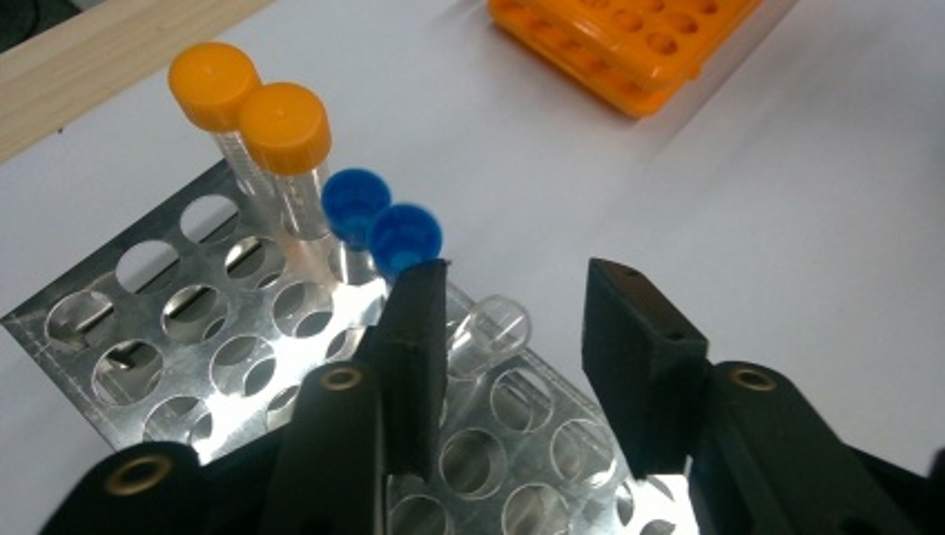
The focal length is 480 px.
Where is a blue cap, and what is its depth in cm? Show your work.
Location: (355, 195)
Edges: (337, 232), (370, 171)
Size in the image = sqrt((370 - 337)**2 + (232 - 171)**2) = 69 px
Real size ~ 1.7 cm
Depth = focal length * real size / size in the image = 480 * 1.7 / 69 = 11.8 cm
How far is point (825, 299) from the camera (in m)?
0.25
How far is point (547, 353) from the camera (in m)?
0.23
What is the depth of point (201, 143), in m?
0.26
